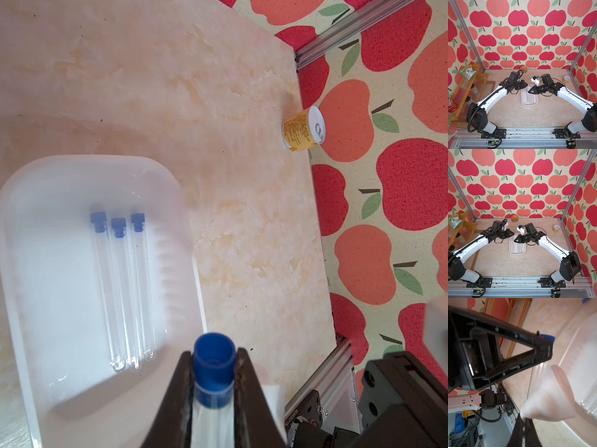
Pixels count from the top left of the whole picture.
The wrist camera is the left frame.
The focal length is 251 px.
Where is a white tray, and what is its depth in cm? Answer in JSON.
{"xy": [20, 241], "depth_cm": 22.7}
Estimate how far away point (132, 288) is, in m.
0.291
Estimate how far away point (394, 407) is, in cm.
11.2
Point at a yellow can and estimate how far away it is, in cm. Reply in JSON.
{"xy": [304, 128], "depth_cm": 51.8}
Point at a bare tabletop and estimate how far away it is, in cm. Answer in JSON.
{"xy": [125, 77], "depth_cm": 31.6}
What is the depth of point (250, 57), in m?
0.501
